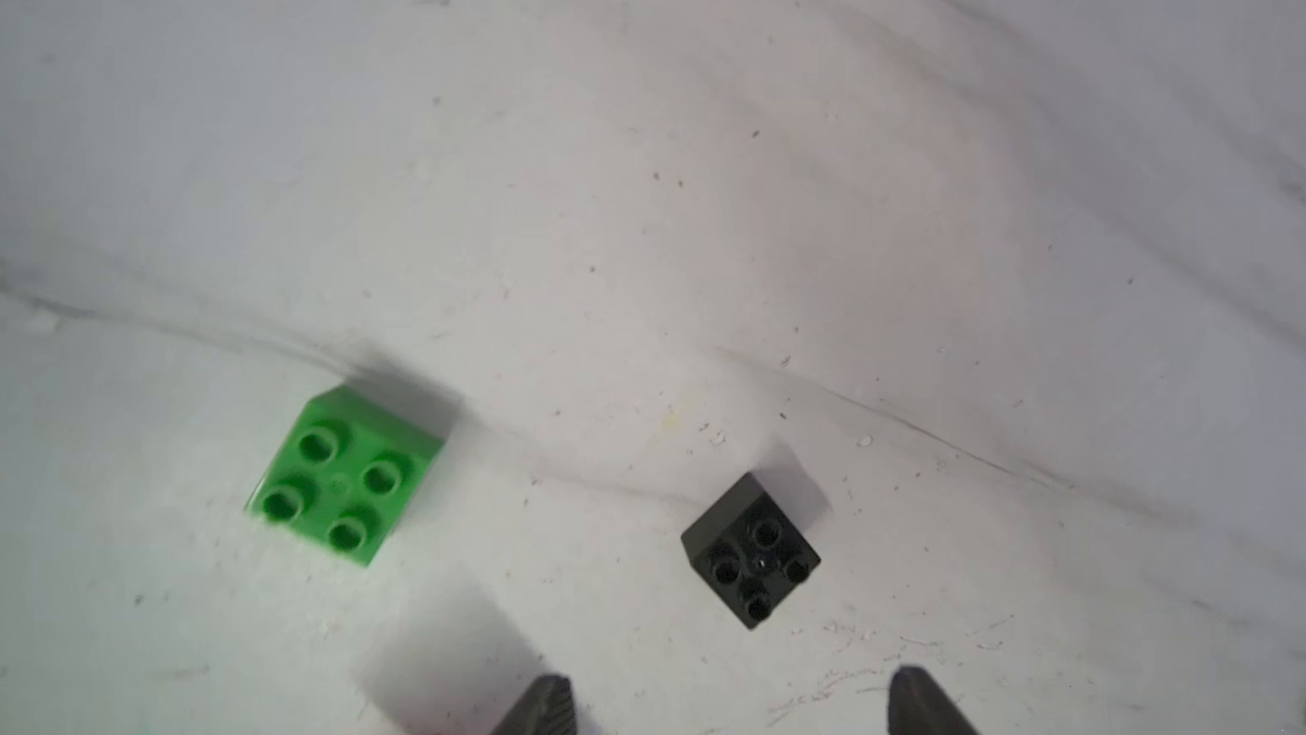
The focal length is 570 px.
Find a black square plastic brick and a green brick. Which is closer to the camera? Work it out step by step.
Black square plastic brick: at (750, 554), depth ≈ 18.0 cm
Green brick: at (344, 473), depth ≈ 14.6 cm
Comparison: 14.6 < 18.0
Closer to the camera: green brick
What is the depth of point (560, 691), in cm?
9.0
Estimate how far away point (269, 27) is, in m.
0.14
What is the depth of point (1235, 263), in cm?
23.6
